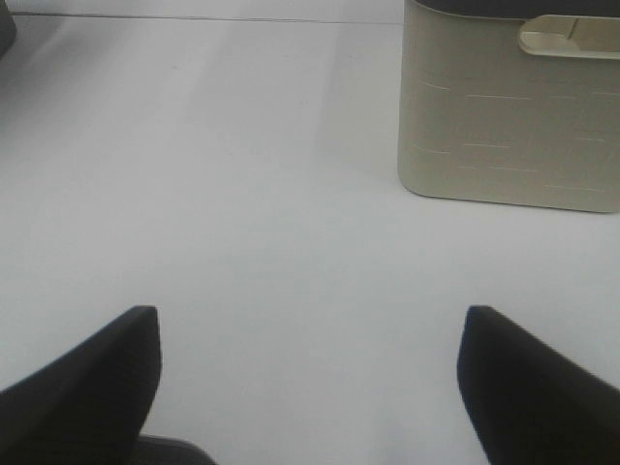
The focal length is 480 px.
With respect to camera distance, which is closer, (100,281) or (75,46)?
(100,281)

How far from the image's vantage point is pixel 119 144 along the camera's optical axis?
1.732 feet

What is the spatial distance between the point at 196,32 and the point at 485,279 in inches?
19.83

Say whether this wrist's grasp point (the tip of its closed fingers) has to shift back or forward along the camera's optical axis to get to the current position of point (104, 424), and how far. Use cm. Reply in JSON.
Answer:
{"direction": "back", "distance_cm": 3.0}

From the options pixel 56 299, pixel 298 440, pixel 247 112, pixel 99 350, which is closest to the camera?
pixel 99 350

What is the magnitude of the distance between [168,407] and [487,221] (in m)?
0.313

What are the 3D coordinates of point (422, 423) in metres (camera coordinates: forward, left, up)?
(0.339, -0.078, -0.144)

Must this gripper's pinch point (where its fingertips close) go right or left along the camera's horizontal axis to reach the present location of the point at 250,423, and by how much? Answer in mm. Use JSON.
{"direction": "left", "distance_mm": 42}

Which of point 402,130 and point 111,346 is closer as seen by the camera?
point 111,346

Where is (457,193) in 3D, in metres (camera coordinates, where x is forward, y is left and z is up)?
(0.457, -0.139, 0.021)

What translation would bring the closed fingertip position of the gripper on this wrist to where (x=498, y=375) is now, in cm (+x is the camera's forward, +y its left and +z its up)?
(-2.0, -3.8, -0.2)

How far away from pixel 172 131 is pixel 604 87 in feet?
1.345

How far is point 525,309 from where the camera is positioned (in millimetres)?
392

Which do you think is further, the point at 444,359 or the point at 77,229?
the point at 77,229

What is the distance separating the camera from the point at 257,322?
39.1 cm

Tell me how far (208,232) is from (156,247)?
0.156 ft

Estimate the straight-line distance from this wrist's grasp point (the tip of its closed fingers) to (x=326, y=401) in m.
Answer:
0.252

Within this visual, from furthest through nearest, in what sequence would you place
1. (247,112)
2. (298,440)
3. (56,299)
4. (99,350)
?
(247,112), (56,299), (298,440), (99,350)

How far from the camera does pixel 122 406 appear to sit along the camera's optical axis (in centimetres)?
9.8

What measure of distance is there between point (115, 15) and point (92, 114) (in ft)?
0.747

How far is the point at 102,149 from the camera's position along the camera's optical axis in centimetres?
52.4

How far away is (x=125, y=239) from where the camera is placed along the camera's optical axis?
44.5 centimetres

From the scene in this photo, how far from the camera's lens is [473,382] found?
0.113 metres

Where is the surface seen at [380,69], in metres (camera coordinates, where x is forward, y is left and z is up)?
(0.607, -0.087, 0.183)

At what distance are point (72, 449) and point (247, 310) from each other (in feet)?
1.055

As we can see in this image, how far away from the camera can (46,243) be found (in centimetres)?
44.4

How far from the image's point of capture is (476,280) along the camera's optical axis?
1.348 ft
